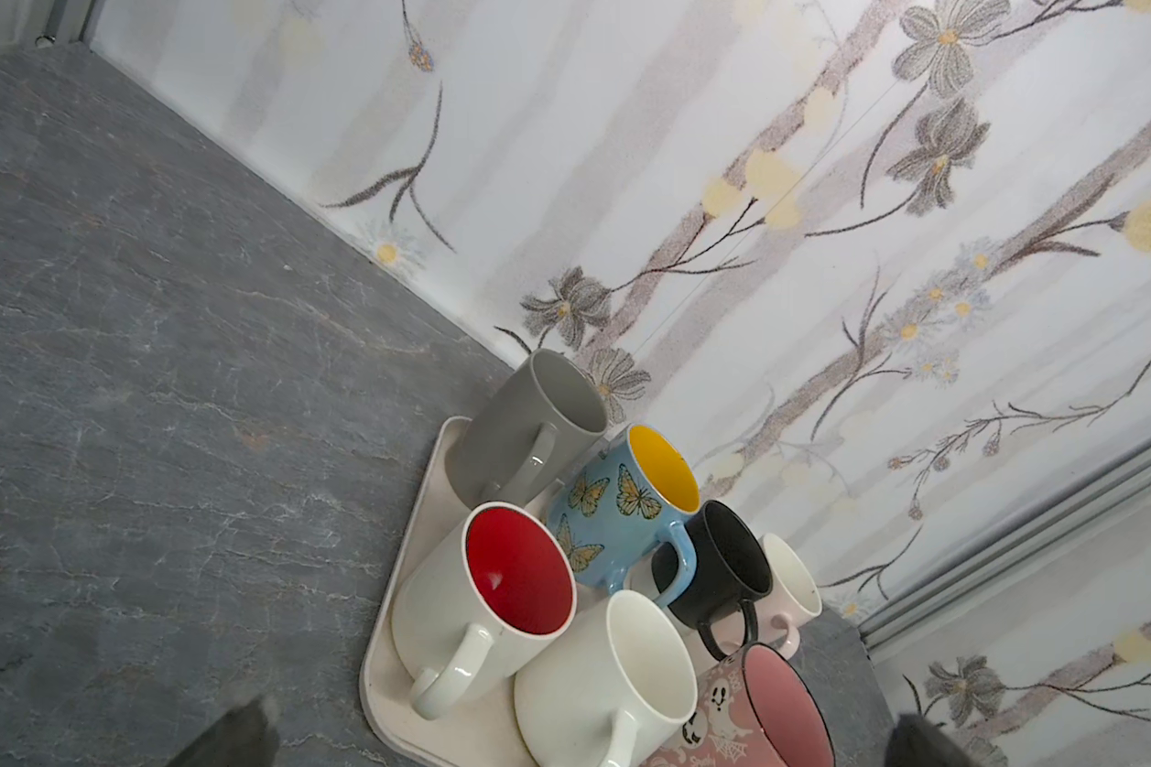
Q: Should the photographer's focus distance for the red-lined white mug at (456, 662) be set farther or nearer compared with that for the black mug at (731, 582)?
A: nearer
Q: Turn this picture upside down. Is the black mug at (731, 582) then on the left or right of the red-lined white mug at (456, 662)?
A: left
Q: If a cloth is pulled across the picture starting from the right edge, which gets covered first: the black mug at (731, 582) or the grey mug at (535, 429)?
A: the black mug
